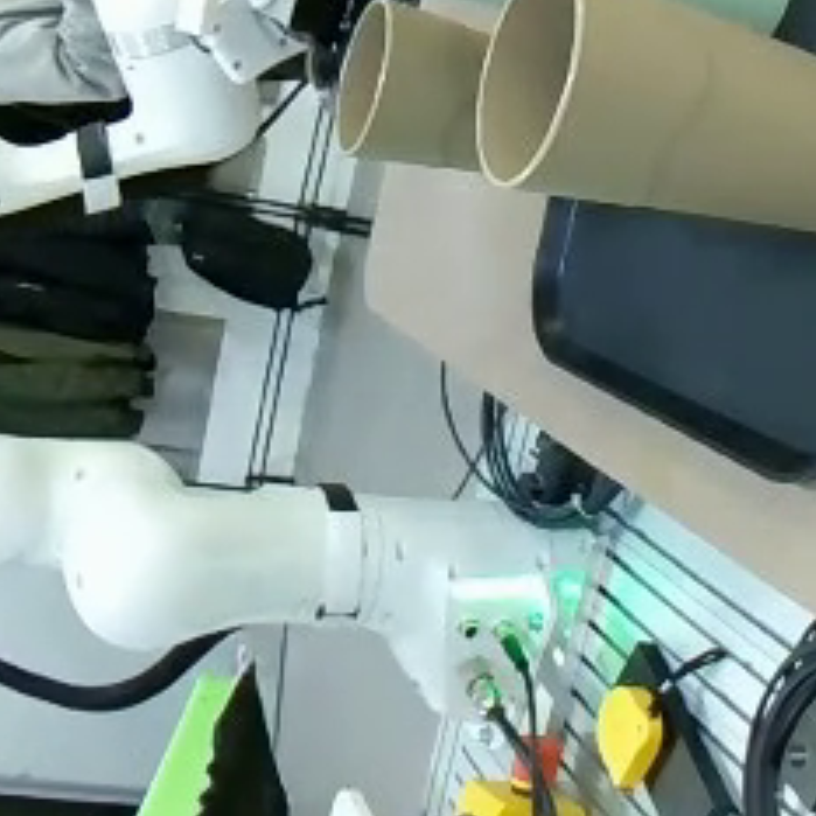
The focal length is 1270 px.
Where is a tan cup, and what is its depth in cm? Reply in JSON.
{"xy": [628, 96], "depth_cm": 42.3}
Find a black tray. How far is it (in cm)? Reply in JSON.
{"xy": [754, 337], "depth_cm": 57.9}
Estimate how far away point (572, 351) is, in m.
0.73
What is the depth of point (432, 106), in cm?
64.4
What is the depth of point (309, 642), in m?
4.18
